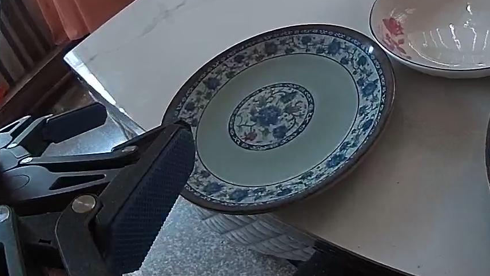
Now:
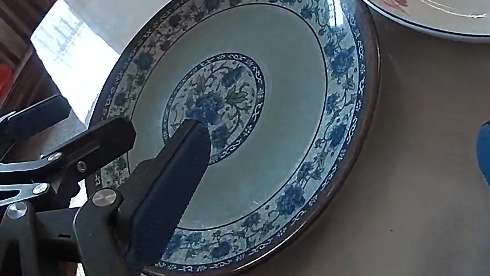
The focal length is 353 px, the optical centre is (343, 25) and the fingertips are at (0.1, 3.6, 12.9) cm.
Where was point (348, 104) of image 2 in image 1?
[374, 109]
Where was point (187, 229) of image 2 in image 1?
[253, 186]
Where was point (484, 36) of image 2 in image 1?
[457, 70]
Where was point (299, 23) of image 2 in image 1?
[338, 67]
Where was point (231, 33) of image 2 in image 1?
[287, 70]
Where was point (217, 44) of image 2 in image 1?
[275, 76]
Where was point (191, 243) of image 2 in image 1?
[258, 193]
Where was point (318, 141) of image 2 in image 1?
[353, 129]
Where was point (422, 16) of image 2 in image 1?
[421, 64]
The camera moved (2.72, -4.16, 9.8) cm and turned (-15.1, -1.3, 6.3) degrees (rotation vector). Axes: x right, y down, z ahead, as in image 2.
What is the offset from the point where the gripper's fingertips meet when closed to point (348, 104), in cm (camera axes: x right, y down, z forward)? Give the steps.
Match in image 1: (374, 109)
Lens distortion: small
Without the rotation = (374, 109) rotated by (15.1, 1.3, -6.3) degrees = (385, 10)
Disparity in y = 10 - 104 = -94 px
Pixels from centre = 10 - 25 = -15 px
Depth = (focal length * move down - pixels from centre * move ahead) / disparity = (353 * (-4.16) - (-15) * 9.8) / (-94) = (-1468.48 - (-147)) / (-94) = -1321.48 / (-94) = 14.1 cm
Right of the camera = (x - centre x) * depth / focal length = (348 - 343) * 14.1 / 353 = 0.2 cm
Down from the camera = (y - centre y) * depth / focal length = (104 - 25) * 14.1 / 353 = 3.2 cm
From the fingertips = (right, down, depth) - fingertips = (0.2, 3.2, 14.1) - (0.1, 3.6, 12.9) = (0.1, -0.4, 1.2) cm
Would closing now pinch that exact spot? maybe
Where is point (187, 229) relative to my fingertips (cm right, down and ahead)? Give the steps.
Match in image 1: (253, 186)
Lens distortion: too large to triangulate
Depth by eye ~ 13.3 cm
Right of the camera ~ -7.3 cm
Down from the camera ~ 9.5 cm
From the fingertips = (right, down, depth) - fingertips = (-7.3, 9.5, 13.3) - (0.1, 3.6, 12.9) = (-7.4, 5.9, 0.4) cm
Would closing now pinch that exact spot? no
